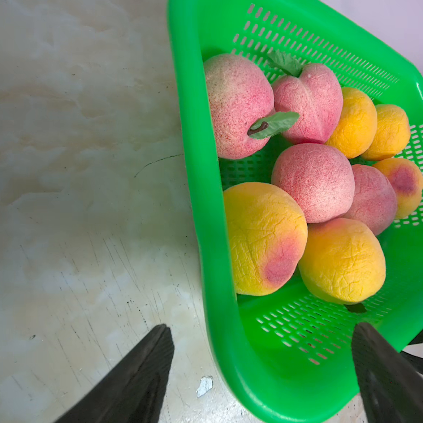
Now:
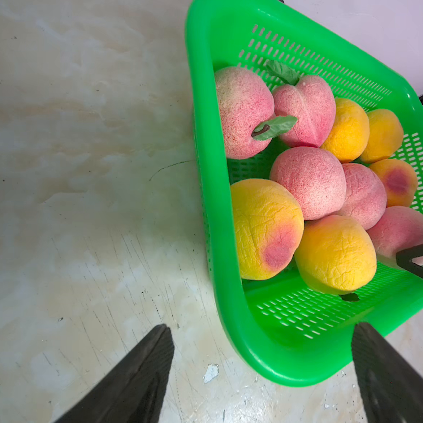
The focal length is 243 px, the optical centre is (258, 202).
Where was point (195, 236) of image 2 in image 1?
[187, 238]
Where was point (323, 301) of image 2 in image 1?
[328, 312]
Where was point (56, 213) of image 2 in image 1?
[26, 217]
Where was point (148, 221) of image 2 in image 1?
[134, 223]
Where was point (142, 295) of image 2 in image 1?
[128, 305]
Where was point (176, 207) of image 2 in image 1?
[165, 206]
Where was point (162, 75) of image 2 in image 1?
[149, 58]
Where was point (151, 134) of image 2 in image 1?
[137, 125]
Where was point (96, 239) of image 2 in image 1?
[73, 244]
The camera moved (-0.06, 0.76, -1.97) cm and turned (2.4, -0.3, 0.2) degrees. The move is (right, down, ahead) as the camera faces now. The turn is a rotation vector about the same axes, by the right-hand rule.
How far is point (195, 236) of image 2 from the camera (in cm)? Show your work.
Match in image 1: (187, 238)
Lens distortion: small
With the camera's turn undone = (187, 238) rotated by (-2.4, 0.3, -0.2) degrees = (188, 249)
Disparity in y = 249 - 236 = 13 px
Pixels from centre = 249 - 202 = 47 px
Depth = (focal length * move down - pixels from centre * move ahead) / disparity = (243 * 0.76 - 47 * (-1.97)) / 13 = (184.68 - (-92.59)) / 13 = 277.27 / 13 = 21.3 cm
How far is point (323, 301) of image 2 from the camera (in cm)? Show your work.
Match in image 1: (328, 312)
Lens distortion: small, but non-square pixels can throw off triangulation
Depth ~ 21.5 cm
